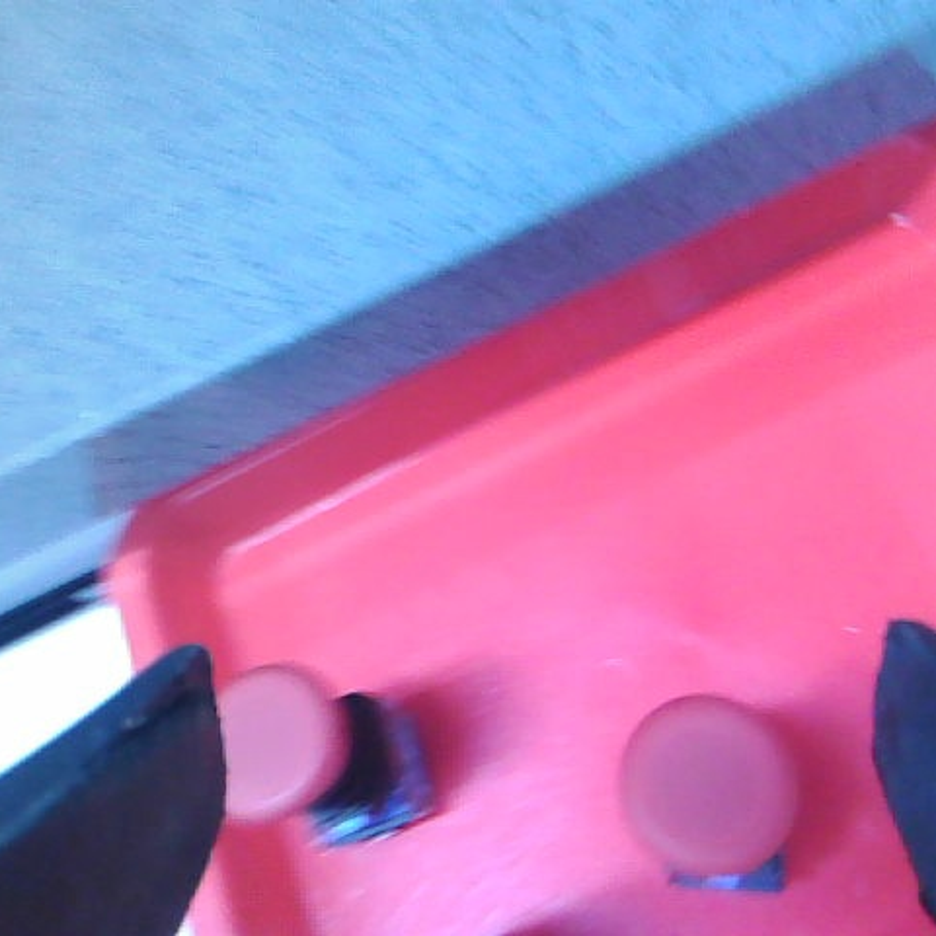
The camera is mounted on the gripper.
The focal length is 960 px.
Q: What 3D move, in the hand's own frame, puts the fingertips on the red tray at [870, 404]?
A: Right by 10.6 cm, then down by 2.8 cm, then forward by 20.7 cm
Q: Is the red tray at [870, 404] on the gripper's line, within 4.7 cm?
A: No
